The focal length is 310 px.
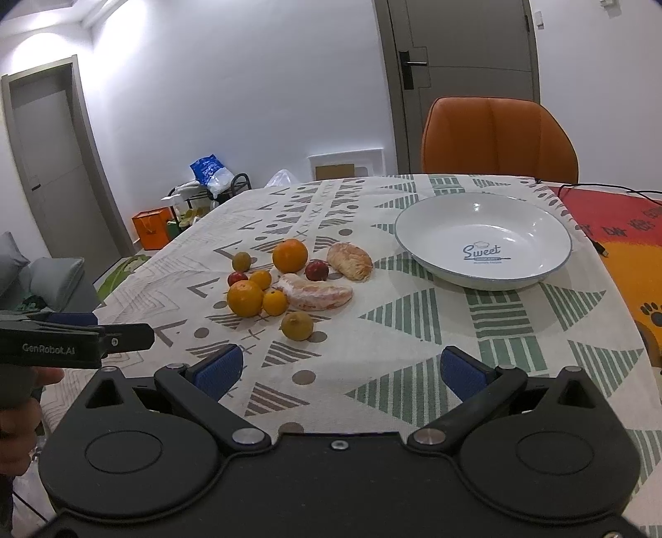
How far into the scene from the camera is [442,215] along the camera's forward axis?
385 millimetres

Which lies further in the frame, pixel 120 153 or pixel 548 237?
pixel 120 153

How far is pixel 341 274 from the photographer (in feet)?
1.150

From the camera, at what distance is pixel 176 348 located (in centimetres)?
28.0

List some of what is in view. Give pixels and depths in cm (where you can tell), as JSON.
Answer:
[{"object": "empty white bowl", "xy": [534, 232], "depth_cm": 32.2}, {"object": "cable", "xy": [596, 244]}, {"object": "orange chair", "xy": [499, 137], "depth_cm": 73.7}]

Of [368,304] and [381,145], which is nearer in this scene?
[368,304]

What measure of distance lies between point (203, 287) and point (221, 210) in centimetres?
30.0

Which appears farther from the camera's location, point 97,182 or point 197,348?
point 97,182

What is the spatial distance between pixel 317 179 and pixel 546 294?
5.672 ft

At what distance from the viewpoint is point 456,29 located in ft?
3.914

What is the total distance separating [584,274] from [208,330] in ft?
1.350

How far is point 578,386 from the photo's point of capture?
6.5cm

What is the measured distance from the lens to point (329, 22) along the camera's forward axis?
1318 millimetres

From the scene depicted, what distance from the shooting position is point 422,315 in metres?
0.270

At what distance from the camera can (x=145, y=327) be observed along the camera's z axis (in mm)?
186

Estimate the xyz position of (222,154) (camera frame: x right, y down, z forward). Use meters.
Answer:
(-0.810, -0.823, 1.926)

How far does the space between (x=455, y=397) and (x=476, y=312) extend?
9.5 cm

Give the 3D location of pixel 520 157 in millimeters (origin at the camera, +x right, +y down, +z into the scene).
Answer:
(518, -330, 730)
